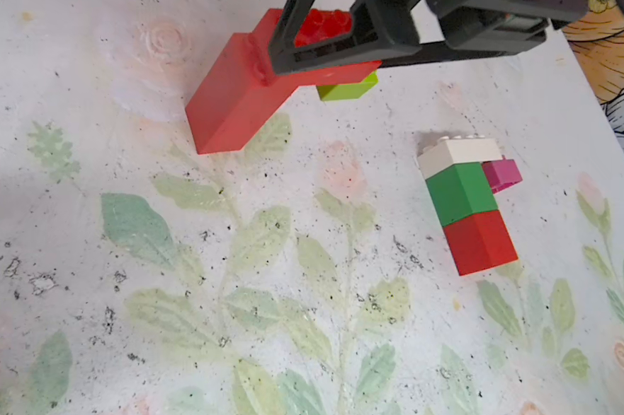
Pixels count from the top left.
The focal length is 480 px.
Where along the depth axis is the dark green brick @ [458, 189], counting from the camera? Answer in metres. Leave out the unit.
0.369
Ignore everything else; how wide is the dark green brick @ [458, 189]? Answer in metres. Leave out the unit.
0.043
